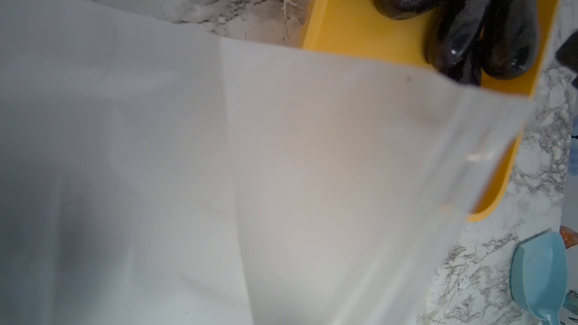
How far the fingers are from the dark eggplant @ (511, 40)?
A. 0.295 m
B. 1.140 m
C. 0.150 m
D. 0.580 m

A.

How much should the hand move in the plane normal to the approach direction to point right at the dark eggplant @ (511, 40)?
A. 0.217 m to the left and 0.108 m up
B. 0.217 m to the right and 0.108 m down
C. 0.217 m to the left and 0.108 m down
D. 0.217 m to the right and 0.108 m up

D.

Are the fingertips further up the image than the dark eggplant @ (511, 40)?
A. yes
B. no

B.

